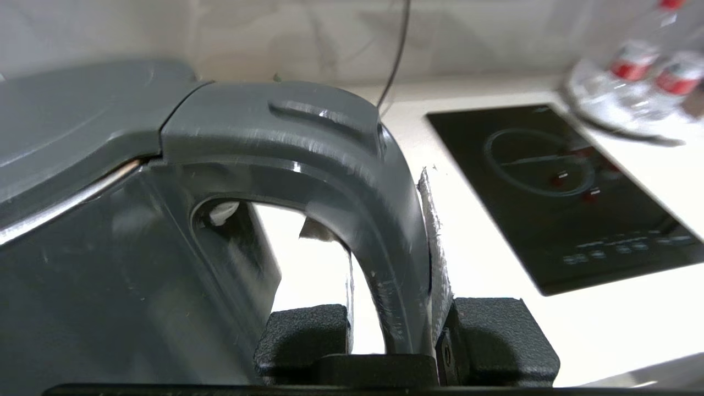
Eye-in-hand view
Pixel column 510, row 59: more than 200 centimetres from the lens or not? no
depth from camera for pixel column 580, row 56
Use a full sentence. Pixel column 580, row 56 appears at a camera distance of 81.2 centimetres.
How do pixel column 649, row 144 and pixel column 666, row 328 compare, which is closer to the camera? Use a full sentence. Out of pixel column 649, row 144 and pixel column 666, row 328, closest to the camera is pixel column 666, row 328.
